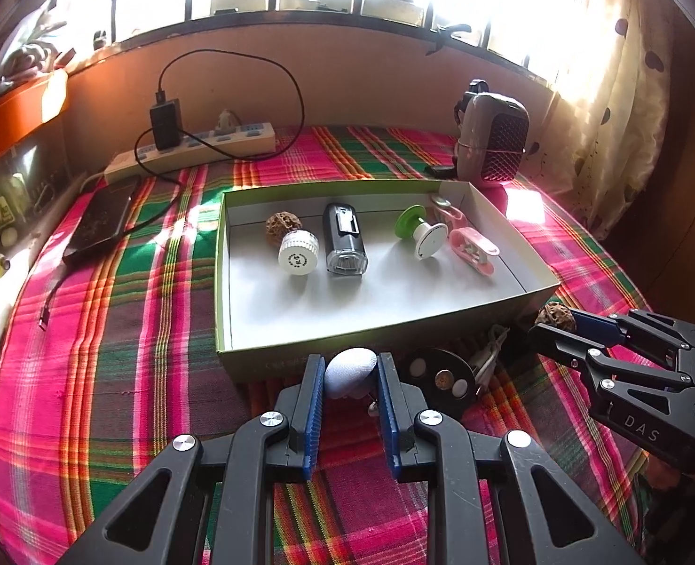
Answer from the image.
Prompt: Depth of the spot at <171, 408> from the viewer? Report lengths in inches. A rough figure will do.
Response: 5 in

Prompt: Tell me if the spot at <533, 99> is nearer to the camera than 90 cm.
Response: yes

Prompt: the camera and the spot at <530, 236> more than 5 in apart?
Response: yes

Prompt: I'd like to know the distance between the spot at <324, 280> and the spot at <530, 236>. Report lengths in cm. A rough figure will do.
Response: 25 cm

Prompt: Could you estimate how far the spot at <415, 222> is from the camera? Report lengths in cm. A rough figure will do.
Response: 23 cm

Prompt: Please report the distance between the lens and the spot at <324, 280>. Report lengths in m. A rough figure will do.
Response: 0.21 m

